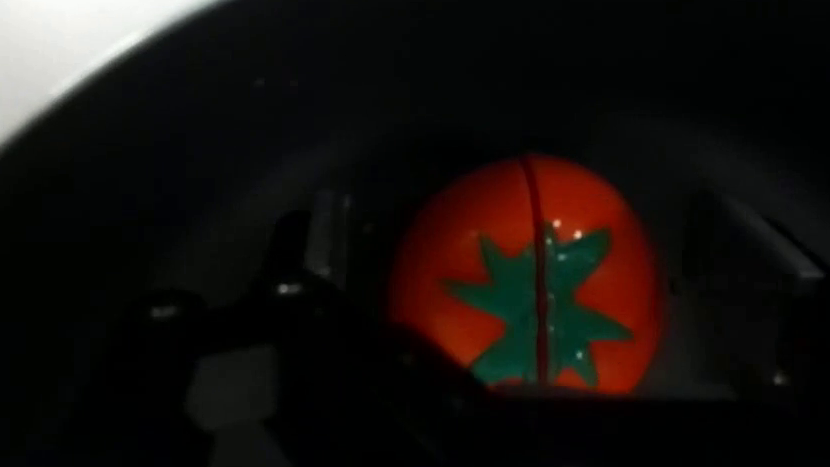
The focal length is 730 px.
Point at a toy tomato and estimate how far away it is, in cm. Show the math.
Pixel: (526, 274)
Opposite edges: (396, 260), (658, 280)
Apparent span = sqrt((658 - 396)**2 + (280 - 260)**2) = 263 px
Actual span ~ 5.3 cm
Depth = focal length * actual span / apparent span = 730 * 5.3 / 263 = 14.7 cm
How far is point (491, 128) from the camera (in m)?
0.179
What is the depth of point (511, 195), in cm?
14.5
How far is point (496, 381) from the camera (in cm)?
14.0
